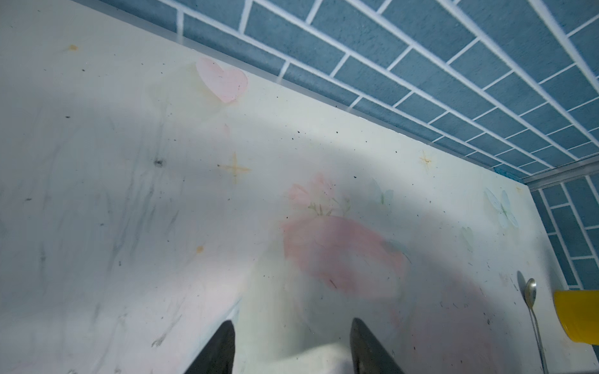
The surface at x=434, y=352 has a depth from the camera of 0.243 meters.
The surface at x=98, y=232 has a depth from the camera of 0.136 meters.
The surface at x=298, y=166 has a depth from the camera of 0.241 meters.
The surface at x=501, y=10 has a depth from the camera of 0.253 meters.
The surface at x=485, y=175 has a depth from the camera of 0.489 meters.
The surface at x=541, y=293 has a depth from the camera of 0.433 meters.
